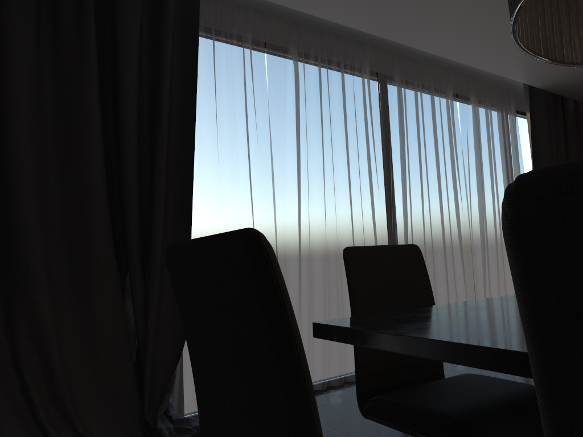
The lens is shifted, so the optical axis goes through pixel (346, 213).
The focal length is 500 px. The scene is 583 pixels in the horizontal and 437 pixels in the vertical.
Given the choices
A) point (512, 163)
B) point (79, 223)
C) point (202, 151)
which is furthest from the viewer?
point (512, 163)

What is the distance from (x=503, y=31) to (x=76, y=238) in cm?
310

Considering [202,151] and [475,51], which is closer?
[202,151]

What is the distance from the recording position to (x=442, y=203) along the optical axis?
4.55 meters

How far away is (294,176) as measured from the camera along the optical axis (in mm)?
3535

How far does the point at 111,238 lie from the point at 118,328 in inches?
18.3

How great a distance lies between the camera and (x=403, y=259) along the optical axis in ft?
6.25

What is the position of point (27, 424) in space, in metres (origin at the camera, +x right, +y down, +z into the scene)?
(-1.42, 0.94, 2.23)

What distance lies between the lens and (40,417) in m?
2.24

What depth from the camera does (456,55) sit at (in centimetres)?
404

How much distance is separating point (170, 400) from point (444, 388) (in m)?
1.86

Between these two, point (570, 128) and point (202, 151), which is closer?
point (202, 151)

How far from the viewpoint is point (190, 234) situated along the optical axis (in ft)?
9.34

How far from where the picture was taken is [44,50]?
99.1 inches

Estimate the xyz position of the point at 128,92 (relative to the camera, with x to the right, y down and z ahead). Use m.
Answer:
(-1.16, -0.65, 2.67)

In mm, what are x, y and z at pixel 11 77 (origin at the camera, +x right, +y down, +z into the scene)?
(-1557, -635, 2329)

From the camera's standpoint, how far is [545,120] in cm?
520

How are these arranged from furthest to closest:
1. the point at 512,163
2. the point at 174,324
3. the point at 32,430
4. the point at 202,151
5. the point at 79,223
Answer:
the point at 512,163
the point at 202,151
the point at 174,324
the point at 79,223
the point at 32,430

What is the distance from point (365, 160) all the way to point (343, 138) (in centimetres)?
28

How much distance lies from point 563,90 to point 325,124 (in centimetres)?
276

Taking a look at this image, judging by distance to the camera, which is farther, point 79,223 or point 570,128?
point 570,128

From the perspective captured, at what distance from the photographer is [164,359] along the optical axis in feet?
8.99

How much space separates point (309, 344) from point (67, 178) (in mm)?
1853
